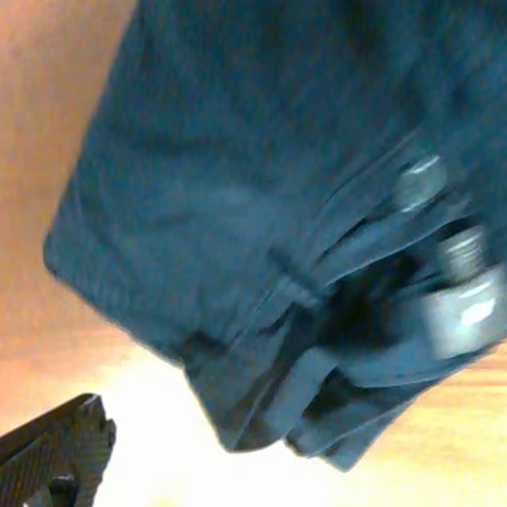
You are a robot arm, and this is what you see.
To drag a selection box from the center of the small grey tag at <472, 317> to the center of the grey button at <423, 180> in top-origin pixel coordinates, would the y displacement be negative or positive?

Negative.

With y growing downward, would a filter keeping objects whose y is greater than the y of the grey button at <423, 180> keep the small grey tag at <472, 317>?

Yes.

